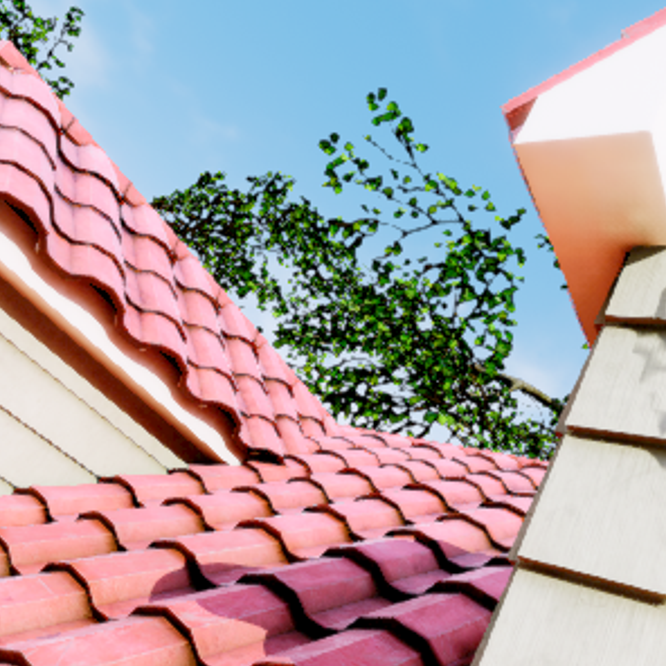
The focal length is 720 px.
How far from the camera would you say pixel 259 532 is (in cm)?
303

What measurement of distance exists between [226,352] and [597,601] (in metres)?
4.15

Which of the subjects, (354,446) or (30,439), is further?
(354,446)

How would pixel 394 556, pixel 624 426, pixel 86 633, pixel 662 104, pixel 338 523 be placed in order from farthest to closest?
1. pixel 338 523
2. pixel 394 556
3. pixel 86 633
4. pixel 662 104
5. pixel 624 426

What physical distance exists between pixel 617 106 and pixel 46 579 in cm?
214

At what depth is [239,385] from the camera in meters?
4.78

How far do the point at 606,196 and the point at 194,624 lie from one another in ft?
5.16

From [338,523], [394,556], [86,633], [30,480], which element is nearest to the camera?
[86,633]

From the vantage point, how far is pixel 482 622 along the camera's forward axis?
88.1 inches

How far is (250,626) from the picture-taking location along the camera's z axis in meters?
2.15

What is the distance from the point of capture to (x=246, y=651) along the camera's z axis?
6.76 ft

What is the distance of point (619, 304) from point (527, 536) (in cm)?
50

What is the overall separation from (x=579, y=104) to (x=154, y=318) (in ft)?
9.63

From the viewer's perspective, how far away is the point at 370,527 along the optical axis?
11.1 ft

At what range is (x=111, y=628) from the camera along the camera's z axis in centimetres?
198

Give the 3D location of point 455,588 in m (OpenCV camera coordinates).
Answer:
(0.43, 0.88, 2.44)

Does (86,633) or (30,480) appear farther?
(30,480)

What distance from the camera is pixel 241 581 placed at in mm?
2491

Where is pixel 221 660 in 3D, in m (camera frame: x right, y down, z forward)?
(-0.30, 0.90, 1.99)

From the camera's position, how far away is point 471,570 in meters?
2.85

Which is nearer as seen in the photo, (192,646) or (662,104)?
(662,104)

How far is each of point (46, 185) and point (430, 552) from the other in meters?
2.38

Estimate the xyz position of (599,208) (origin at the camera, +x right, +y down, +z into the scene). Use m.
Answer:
(0.53, -0.25, 1.39)
